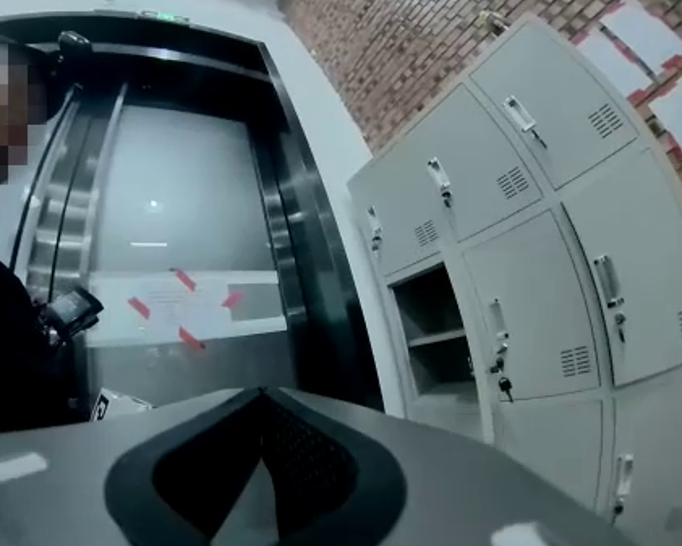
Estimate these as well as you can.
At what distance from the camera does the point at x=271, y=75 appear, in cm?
That's 114.5 cm.
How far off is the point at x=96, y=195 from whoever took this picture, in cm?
The camera is 55.4 cm from the point at x=96, y=195.
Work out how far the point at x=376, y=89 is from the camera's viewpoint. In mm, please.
Roughly 1354 mm.
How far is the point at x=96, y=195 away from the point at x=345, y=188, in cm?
My estimate is 101.9 cm.
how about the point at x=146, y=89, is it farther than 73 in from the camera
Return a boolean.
False
